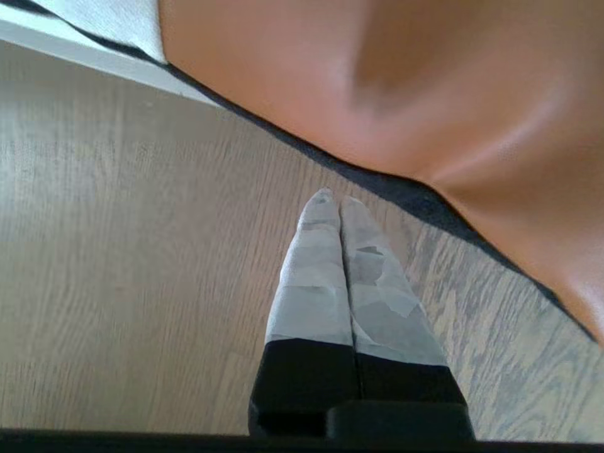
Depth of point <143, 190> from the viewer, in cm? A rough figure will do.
It's about 33 cm away.
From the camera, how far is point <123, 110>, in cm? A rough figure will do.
Estimated at 32 cm.
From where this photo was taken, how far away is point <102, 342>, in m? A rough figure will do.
Around 0.39 m.
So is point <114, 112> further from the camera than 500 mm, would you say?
No.
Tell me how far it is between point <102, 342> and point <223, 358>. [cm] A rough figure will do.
Estimated: 12 cm.
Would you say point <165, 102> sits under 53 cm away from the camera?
Yes.
